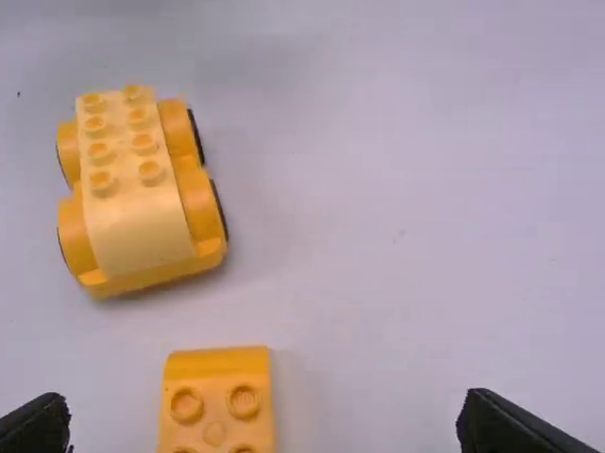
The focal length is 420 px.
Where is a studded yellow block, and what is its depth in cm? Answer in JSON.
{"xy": [216, 438], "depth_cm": 11.3}
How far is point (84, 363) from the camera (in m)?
0.151
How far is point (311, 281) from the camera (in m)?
0.168
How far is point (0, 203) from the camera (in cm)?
19.8
